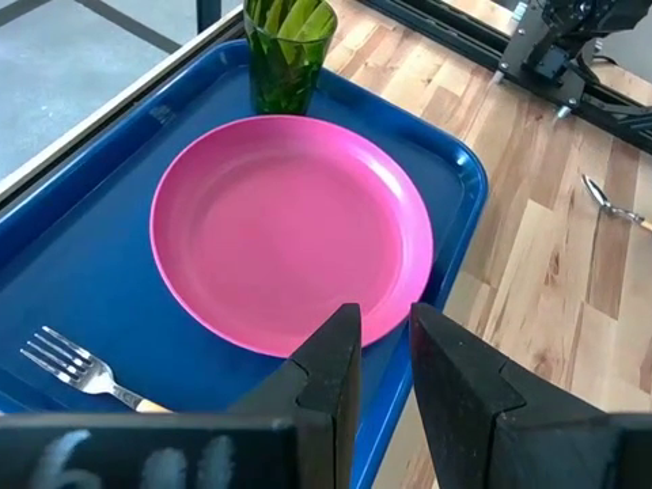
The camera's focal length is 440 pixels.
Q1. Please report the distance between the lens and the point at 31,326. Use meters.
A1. I'd say 0.347 m.

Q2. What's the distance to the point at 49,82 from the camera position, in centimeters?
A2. 154.3 cm.

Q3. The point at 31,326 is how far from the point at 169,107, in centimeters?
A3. Close to 24.8 cm.

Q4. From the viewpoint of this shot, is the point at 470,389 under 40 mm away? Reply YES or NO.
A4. NO

